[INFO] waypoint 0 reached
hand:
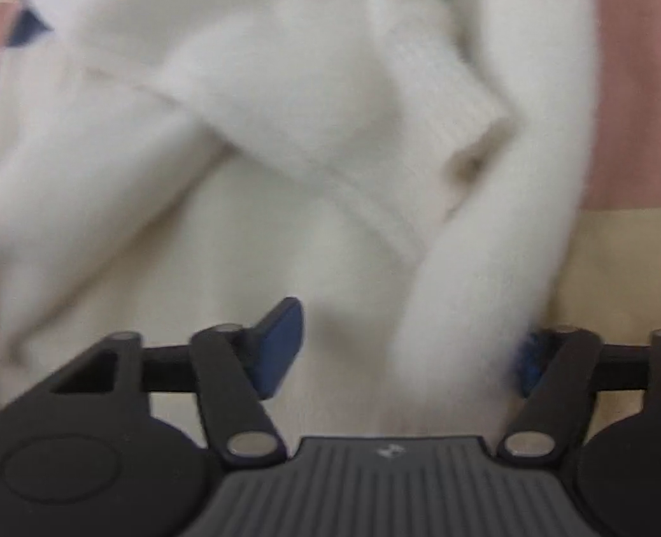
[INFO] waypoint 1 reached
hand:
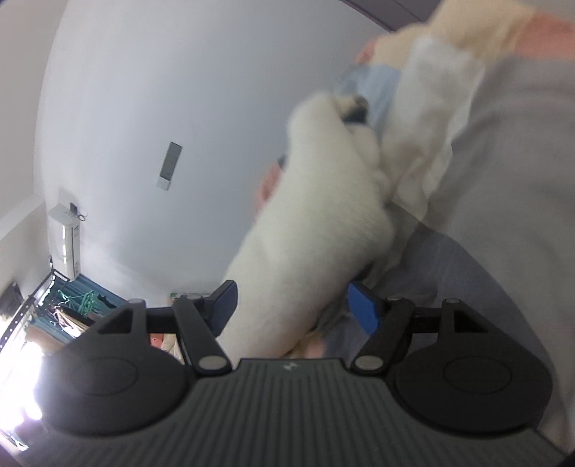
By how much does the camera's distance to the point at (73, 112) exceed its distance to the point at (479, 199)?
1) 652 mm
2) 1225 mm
2)
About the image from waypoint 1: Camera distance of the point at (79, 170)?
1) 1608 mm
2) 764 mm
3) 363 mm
1)
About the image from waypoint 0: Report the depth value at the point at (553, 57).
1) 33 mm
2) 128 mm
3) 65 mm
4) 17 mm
2)
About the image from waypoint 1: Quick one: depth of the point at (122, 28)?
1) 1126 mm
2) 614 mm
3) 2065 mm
1)
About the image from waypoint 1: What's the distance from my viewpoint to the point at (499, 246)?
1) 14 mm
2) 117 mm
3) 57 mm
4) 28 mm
2)
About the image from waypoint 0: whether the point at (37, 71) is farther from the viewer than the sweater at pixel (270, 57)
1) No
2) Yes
2)
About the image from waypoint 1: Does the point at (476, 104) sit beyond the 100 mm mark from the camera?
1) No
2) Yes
2)
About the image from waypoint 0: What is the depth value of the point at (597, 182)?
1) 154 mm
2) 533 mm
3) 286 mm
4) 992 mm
1)
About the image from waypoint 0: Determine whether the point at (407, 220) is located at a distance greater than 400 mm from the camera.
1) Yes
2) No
2)
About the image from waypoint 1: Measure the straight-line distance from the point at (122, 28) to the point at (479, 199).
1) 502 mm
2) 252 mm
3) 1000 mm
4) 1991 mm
4)
